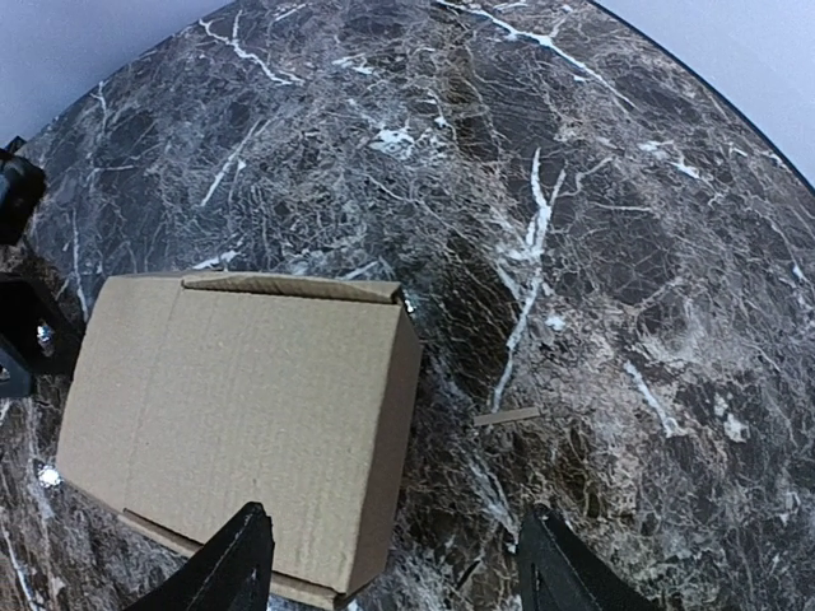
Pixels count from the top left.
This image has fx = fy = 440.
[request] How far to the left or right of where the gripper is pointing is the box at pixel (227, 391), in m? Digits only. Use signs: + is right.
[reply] -0.064
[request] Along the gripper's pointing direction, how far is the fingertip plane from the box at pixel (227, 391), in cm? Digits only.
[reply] 6.3
